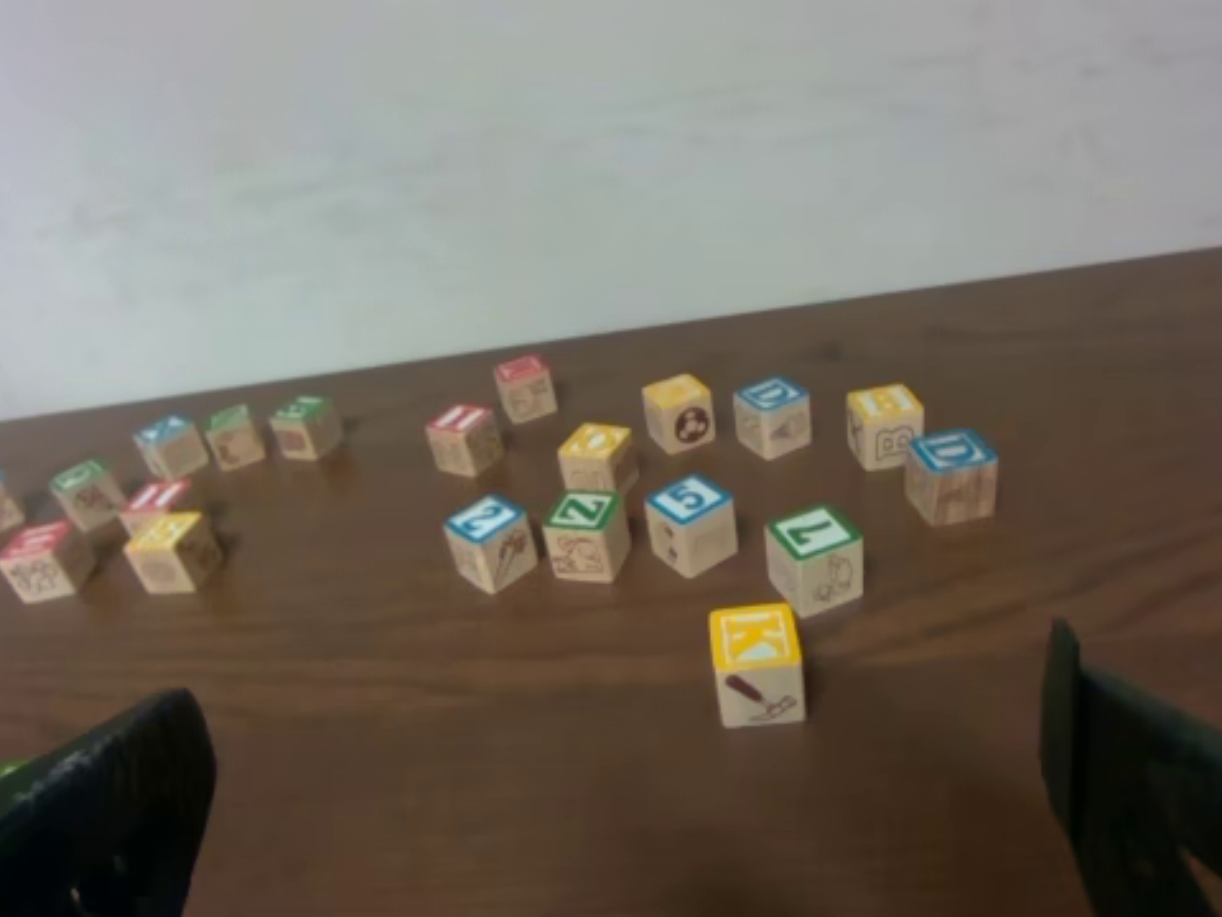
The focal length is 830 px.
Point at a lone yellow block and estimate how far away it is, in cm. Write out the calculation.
Pixel: (754, 666)
Edge pixels: (751, 607), (765, 723)
Span in pixels = √((765 - 751)² + (723 - 607)²) = 117 px
Physical span ≈ 4.1 cm
Distance = focal length × physical span / span in pixels = 830 × 4.1 / 117 = 29.1 cm
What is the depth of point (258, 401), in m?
0.630
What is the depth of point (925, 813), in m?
0.260
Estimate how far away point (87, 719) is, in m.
0.361
